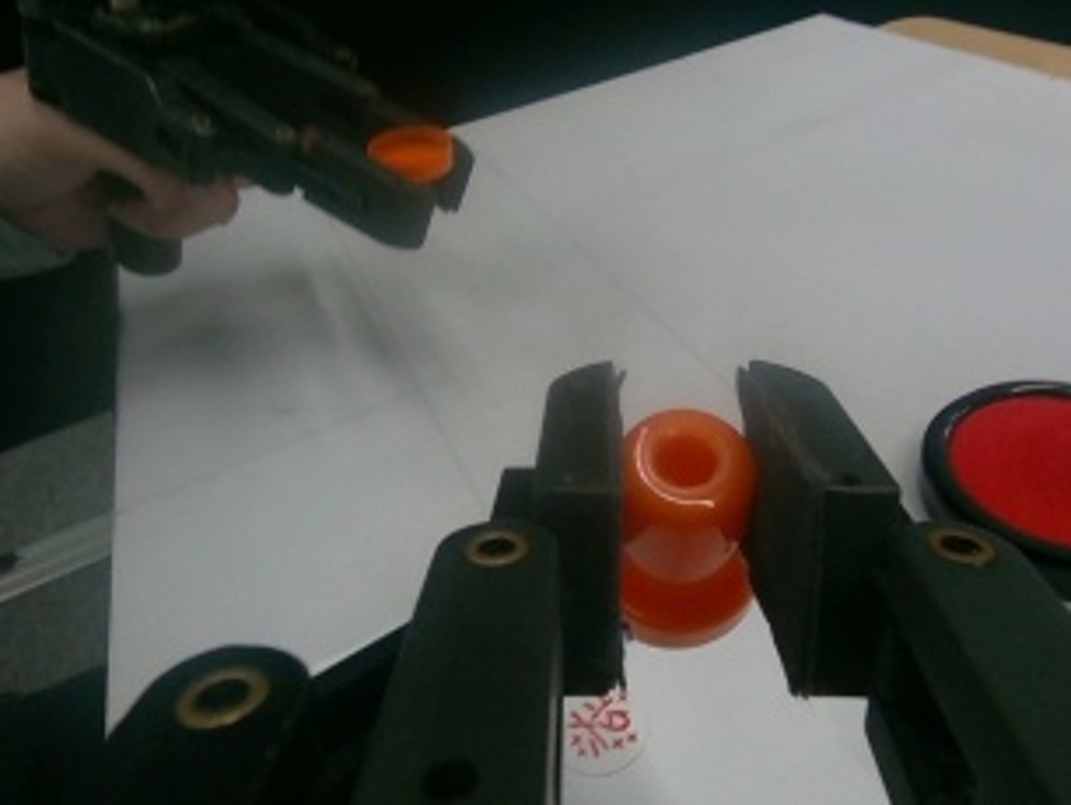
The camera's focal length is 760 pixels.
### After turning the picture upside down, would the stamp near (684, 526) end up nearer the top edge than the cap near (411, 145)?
Yes

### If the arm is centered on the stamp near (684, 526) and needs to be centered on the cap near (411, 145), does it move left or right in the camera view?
Left

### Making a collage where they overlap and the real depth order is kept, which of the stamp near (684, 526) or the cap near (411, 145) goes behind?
The cap

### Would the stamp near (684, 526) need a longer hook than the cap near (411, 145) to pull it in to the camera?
No

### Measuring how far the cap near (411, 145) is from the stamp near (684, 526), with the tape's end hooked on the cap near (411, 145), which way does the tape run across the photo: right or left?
Right

